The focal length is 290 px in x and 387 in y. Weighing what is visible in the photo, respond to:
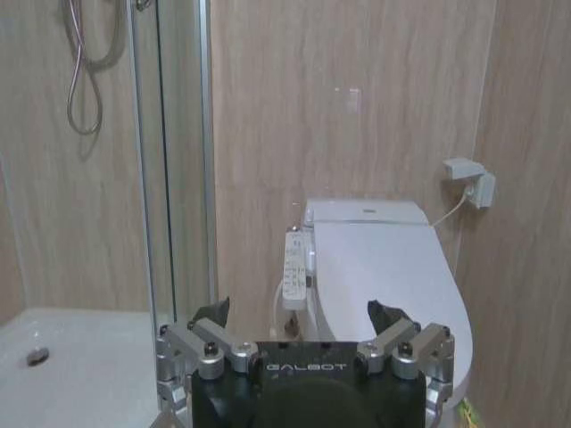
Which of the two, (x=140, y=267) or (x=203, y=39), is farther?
(x=140, y=267)

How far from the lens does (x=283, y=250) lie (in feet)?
4.002

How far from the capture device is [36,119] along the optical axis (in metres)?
1.161

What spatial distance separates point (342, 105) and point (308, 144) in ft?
0.573

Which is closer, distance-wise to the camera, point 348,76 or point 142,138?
point 142,138

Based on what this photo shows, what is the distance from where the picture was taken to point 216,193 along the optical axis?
1.193m

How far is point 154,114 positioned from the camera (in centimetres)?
73.2

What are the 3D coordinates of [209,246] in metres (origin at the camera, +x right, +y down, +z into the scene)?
(-0.327, 0.096, 1.207)

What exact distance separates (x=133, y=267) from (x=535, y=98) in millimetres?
1553

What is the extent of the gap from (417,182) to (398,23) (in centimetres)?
46.0

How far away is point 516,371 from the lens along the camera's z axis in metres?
0.927

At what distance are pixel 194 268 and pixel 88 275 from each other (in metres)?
0.502

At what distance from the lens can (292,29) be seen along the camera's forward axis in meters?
1.109

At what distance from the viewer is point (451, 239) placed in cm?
120.6

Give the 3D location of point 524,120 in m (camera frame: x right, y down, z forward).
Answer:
(0.781, -0.234, 0.947)

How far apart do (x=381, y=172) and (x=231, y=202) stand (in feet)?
2.021

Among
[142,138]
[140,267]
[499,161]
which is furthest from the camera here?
[140,267]

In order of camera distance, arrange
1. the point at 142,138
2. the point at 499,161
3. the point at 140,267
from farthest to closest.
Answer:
the point at 140,267 → the point at 499,161 → the point at 142,138

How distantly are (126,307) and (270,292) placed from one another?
2.103 ft

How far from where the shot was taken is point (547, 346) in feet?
2.701

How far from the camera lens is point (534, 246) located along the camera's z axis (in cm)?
88.0

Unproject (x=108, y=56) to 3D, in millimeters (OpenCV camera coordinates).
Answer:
(-698, -465, 1125)

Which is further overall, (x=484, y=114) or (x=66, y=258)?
(x=66, y=258)
